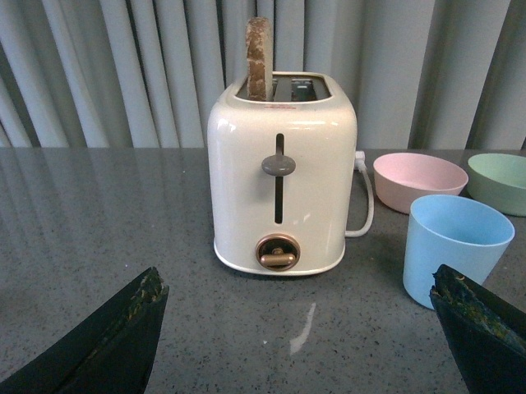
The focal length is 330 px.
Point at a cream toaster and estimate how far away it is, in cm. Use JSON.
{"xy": [282, 152], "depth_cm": 24.5}
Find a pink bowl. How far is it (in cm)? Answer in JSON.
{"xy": [406, 176], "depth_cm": 48.5}
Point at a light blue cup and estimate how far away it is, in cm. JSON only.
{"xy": [455, 231], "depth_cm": 29.7}
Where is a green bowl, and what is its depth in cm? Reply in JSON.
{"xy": [491, 170], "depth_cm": 48.1}
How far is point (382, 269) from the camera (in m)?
0.33
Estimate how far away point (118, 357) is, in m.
0.07
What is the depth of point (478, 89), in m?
0.56
